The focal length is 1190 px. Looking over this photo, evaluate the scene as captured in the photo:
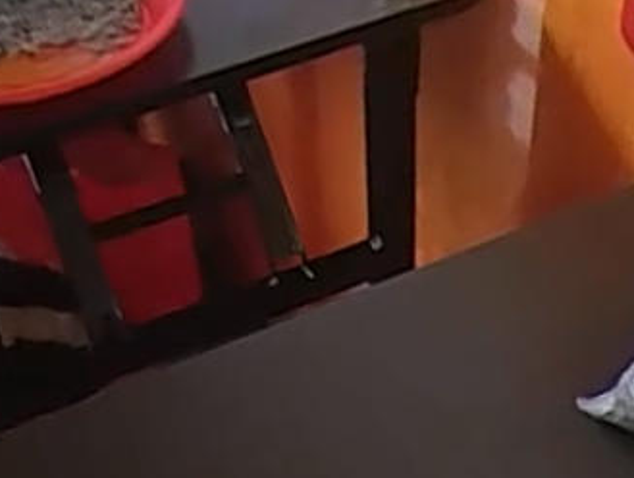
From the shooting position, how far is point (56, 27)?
86.1 cm

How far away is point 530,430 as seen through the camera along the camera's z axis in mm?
675

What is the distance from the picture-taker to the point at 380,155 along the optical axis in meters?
0.99

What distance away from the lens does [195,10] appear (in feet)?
3.02

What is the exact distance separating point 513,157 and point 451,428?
407 millimetres

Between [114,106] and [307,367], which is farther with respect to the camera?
[114,106]

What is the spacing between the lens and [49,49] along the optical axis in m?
0.84

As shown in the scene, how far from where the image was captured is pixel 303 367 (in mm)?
631

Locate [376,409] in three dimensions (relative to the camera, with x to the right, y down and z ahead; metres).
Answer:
(0.033, 0.095, 0.658)

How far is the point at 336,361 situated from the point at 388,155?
38.4 centimetres

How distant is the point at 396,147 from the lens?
98.7 centimetres

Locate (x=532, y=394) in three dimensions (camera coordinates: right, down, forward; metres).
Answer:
(0.121, 0.087, 0.665)

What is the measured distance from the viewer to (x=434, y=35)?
35.42 inches

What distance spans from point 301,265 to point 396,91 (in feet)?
0.56

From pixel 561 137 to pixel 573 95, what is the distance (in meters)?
0.07

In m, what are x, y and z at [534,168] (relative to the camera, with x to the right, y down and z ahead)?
(0.182, -0.058, 1.014)

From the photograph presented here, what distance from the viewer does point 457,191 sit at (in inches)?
41.05

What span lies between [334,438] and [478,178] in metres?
0.43

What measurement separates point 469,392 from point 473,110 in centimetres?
36.7
